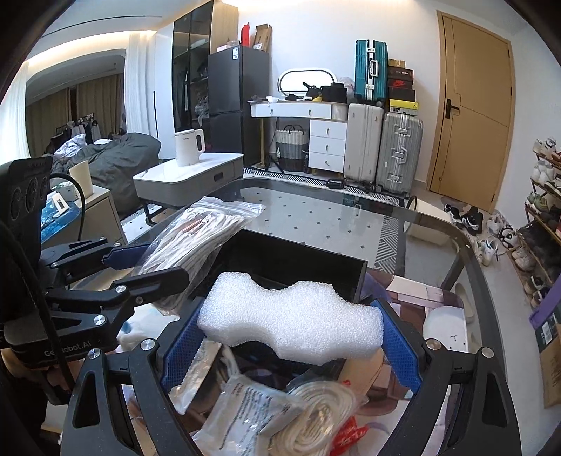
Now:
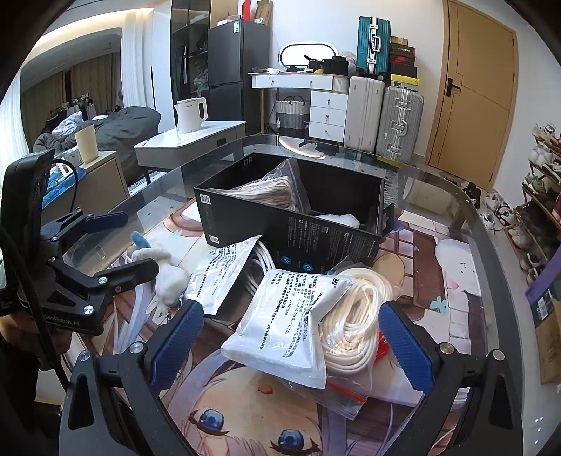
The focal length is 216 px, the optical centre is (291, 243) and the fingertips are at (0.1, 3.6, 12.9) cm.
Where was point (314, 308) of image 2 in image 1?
[263, 431]
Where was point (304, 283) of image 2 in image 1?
[259, 401]
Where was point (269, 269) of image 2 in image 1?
[233, 373]
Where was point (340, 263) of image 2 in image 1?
[303, 376]
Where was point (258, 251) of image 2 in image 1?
[225, 352]
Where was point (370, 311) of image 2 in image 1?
[324, 428]
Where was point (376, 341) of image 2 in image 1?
[325, 451]
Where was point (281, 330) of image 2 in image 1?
[237, 439]
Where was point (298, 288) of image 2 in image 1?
[254, 404]
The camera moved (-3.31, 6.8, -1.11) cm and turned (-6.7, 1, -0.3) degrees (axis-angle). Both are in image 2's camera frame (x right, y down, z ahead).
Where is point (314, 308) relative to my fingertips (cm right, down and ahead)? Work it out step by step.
Same point in image 1: (263, 431)
Lens distortion: too large to triangulate
Estimated depth ≈ 12.0 cm
Right of the camera ≈ 1.4 cm
Down from the camera ≈ 3.8 cm
From the fingertips = (right, down, depth) − fingertips = (1.4, 3.8, 12.0) − (0.1, 3.6, 12.9) = (1.3, 0.2, -0.9) cm
Would the fingertips close on that exact spot? yes
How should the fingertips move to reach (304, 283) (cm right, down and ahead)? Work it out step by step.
Same point in image 1: (259, 401)
Lens distortion: too large to triangulate
Estimated depth ≈ 14.1 cm
Right of the camera = (x − centre x) × depth ÷ focal length = (304 − 291) × 14.1 ÷ 216 = 0.8 cm
Down from the camera = (y − centre y) × depth ÷ focal length = (283 − 243) × 14.1 ÷ 216 = 2.6 cm
From the fingertips = (right, down, depth) − fingertips = (0.8, 2.6, 14.1) − (0.1, 3.6, 12.9) = (0.7, -1.0, 1.2) cm
Would the fingertips close on that exact spot? maybe
